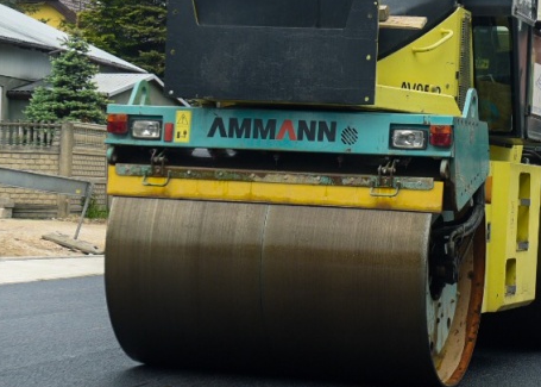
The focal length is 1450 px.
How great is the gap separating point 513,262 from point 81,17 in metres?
40.5

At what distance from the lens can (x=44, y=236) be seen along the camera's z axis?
799 inches

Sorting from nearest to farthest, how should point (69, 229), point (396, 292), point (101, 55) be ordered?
1. point (396, 292)
2. point (69, 229)
3. point (101, 55)

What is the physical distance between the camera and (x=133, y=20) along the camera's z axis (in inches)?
1831

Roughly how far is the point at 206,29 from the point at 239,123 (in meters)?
0.52

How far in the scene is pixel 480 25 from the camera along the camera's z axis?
8.92 meters

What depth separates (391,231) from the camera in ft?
23.6

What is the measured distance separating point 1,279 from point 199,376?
24.4ft

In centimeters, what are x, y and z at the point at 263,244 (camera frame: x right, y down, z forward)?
(-4, 26, 737)

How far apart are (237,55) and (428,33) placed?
50.4 inches

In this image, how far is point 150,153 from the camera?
7.84 m

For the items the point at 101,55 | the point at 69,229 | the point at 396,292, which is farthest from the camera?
the point at 101,55

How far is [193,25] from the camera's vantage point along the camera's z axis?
24.4 feet

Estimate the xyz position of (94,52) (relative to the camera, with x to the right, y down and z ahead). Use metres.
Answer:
(-4.80, -3.83, 39.50)

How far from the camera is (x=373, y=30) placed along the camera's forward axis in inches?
286

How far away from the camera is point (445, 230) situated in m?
7.60

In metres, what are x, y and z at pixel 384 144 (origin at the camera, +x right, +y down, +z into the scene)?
(0.57, -0.25, 7.31)

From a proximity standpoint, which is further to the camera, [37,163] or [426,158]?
[37,163]

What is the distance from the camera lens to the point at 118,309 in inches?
308

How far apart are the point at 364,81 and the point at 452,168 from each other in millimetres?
622

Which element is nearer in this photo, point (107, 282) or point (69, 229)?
point (107, 282)

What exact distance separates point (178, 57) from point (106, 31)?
40.2 m
